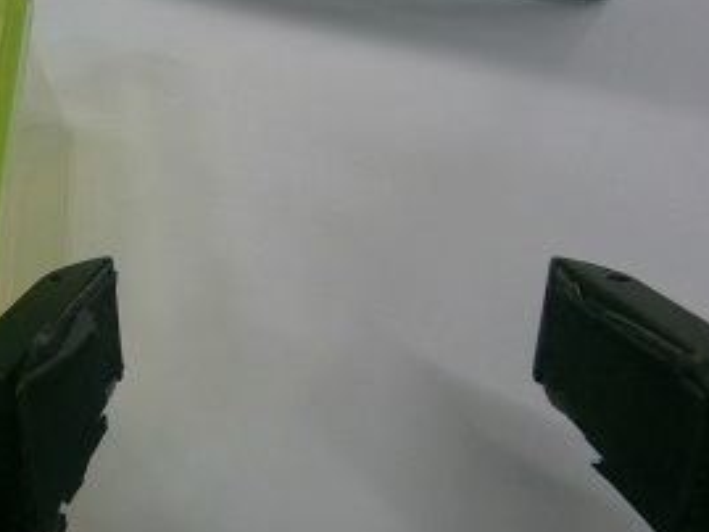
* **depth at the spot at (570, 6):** 19.9 cm
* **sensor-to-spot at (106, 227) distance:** 17.2 cm
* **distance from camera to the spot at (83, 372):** 7.6 cm
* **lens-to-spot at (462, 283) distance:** 14.9 cm
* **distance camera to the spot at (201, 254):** 16.3 cm
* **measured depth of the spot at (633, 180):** 15.9 cm
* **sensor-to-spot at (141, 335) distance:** 15.1 cm
